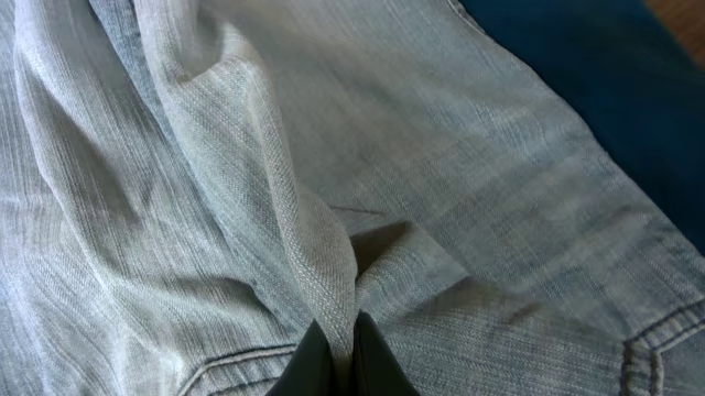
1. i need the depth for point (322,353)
about 6.7 cm
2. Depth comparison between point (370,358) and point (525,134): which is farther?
point (525,134)
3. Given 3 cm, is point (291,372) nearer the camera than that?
no
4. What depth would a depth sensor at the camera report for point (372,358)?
about 6.6 cm
